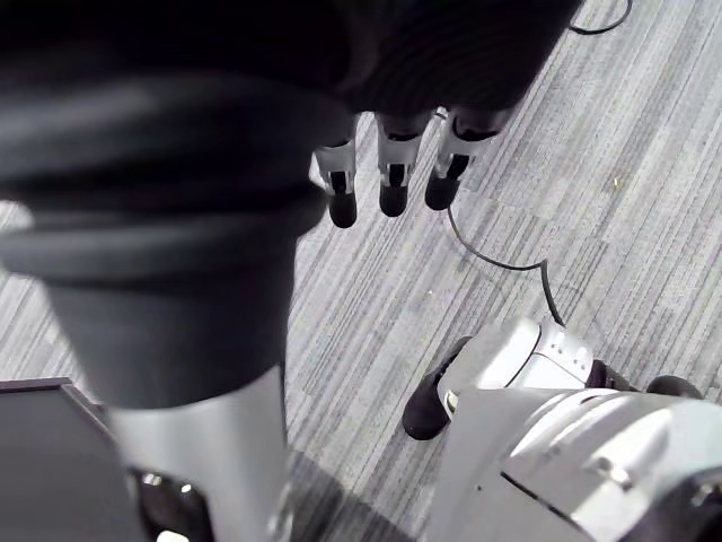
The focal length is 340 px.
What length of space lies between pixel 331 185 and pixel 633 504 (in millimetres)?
168

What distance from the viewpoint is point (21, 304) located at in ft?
3.028

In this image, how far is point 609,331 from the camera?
59.2 centimetres

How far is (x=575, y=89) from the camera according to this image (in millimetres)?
670

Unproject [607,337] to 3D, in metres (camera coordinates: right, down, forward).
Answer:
(0.444, 0.092, 0.591)

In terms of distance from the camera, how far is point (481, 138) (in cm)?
11.5

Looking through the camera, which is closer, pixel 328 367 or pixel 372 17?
pixel 372 17

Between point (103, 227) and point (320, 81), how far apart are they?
0.130 ft

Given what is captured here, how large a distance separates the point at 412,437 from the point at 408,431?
1.5 centimetres

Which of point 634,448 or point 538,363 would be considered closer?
point 634,448

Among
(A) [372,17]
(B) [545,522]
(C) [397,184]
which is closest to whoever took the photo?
(A) [372,17]

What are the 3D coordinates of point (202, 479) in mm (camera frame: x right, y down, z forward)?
(-30, 39, 69)

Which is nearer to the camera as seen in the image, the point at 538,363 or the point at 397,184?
the point at 397,184

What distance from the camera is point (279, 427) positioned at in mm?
78

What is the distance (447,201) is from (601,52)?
794 millimetres

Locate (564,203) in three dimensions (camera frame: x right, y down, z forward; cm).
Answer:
(40.1, -15.1, 64.3)

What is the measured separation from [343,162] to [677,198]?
2.473 feet

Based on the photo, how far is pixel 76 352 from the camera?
6.2cm

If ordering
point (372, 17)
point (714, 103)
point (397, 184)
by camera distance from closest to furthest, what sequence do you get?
point (372, 17)
point (397, 184)
point (714, 103)

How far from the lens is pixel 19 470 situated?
1.183 feet

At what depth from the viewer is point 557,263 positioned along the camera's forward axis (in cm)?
62.7

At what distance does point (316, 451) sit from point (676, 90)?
3.152 feet

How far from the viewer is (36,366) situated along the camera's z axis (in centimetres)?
87.9
